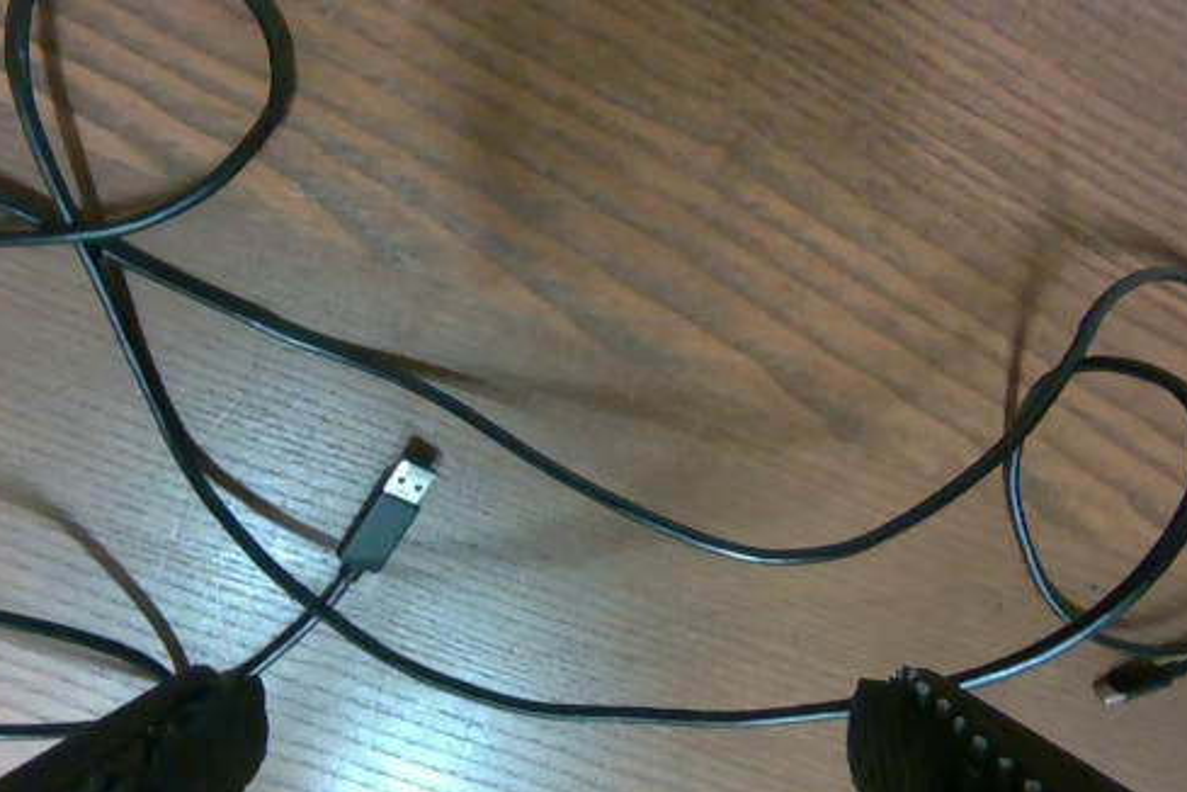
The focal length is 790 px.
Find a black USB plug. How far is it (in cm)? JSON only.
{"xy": [392, 508], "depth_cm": 24.5}
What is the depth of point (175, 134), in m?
0.222
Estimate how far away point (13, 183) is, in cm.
22.0
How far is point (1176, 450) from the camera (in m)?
0.285
